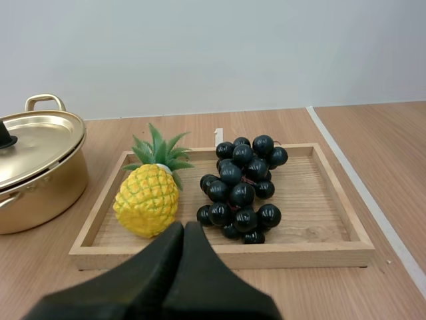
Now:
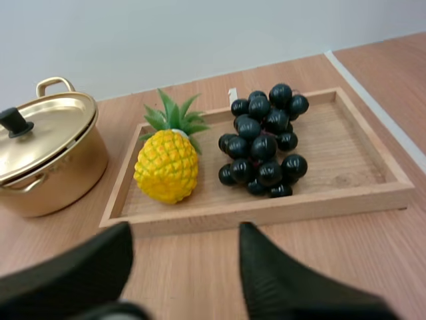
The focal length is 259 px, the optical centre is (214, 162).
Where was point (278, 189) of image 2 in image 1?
[252, 235]
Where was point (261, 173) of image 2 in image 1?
[238, 218]
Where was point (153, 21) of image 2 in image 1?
[153, 56]
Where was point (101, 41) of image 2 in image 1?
[99, 65]
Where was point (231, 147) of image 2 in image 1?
[212, 190]
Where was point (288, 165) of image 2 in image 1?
[263, 214]
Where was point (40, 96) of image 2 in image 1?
[28, 110]
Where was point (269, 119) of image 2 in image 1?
[250, 167]
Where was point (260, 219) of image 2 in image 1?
[232, 263]
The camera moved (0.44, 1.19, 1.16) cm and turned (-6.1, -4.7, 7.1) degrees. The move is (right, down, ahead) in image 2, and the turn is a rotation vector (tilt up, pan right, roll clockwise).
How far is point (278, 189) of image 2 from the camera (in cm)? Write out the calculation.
Same point in image 1: (252, 235)
Lens distortion: small
With the camera's turn undone = (252, 235) rotated by (6.1, 4.7, -7.1) degrees = (280, 201)
Parallax in y = 201 - 189 = 12 px
Pixels from centre = 201 - 162 = 39 px
Depth = (focal length * move down - pixels from centre * move ahead) / parallax = (259 * 1.19 - 39 * 1.16) / 12 = (308.21 - 45.24) / 12 = 262.97 / 12 = 21.9 cm
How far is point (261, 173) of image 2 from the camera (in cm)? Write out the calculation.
Same point in image 1: (238, 218)
Lens distortion: small
With the camera's turn undone = (238, 218) rotated by (6.1, 4.7, -7.1) degrees = (264, 186)
Parallax in y = 186 - 173 = 13 px
Pixels from centre = 186 - 162 = 24 px
Depth = (focal length * move down - pixels from centre * move ahead) / parallax = (259 * 1.19 - 24 * 1.16) / 13 = (308.21 - 27.84) / 13 = 280.37 / 13 = 21.6 cm
